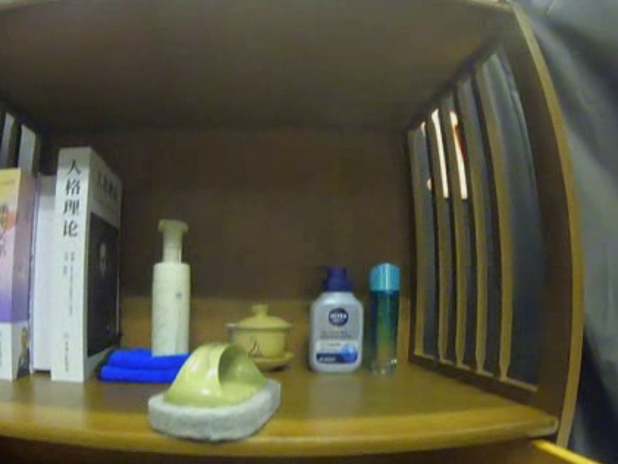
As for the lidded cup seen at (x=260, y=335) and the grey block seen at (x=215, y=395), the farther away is the lidded cup.
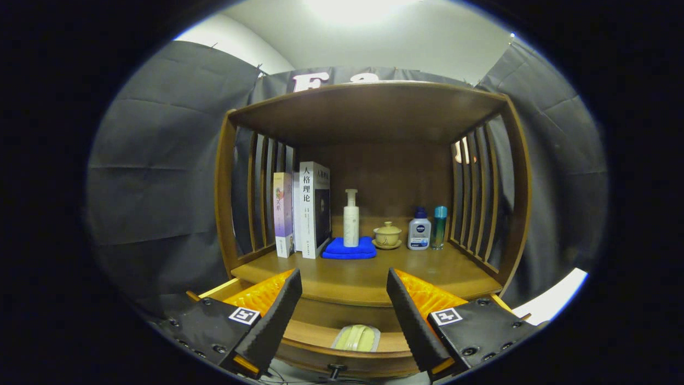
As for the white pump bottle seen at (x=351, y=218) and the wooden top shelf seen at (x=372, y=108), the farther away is the white pump bottle.
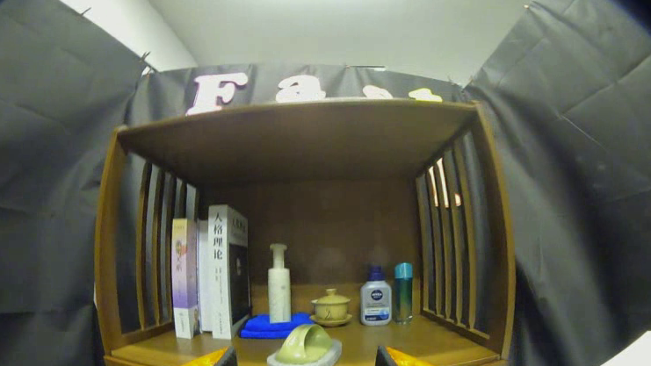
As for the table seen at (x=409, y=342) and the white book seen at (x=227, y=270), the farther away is the white book.
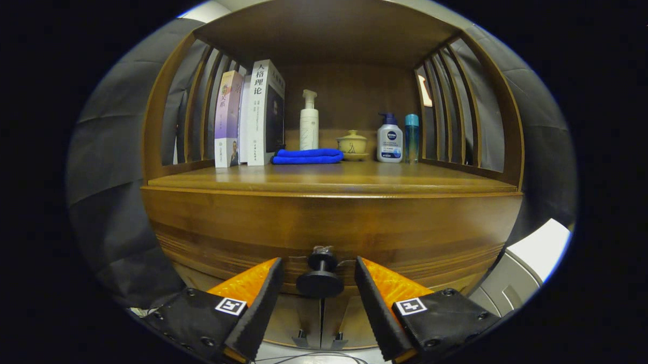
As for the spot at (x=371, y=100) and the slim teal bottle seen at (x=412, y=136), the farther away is the spot at (x=371, y=100).
